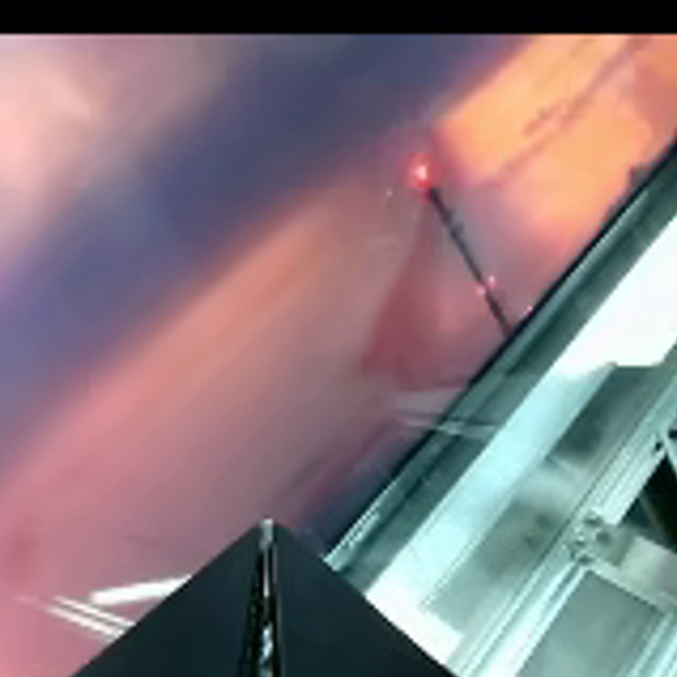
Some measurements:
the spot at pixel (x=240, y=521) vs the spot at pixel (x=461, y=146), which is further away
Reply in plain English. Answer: That's the spot at pixel (x=461, y=146).
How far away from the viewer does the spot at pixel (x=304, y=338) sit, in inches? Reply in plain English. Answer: Depth: 22.5 inches.
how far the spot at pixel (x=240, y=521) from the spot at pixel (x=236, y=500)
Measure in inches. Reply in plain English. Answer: 0.5 inches
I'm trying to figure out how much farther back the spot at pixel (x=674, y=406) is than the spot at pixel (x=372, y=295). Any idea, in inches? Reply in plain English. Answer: I'd say 5.8 inches.
